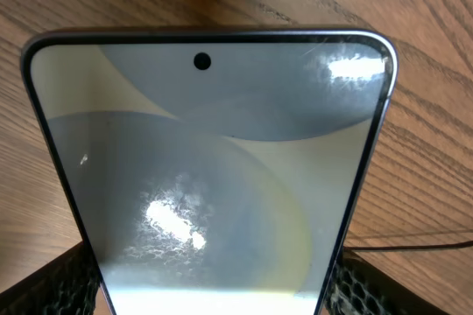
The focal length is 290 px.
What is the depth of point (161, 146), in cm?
6.6
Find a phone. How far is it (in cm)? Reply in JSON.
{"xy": [210, 126], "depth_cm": 6.2}
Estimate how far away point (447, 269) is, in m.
0.30
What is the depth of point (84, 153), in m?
0.07
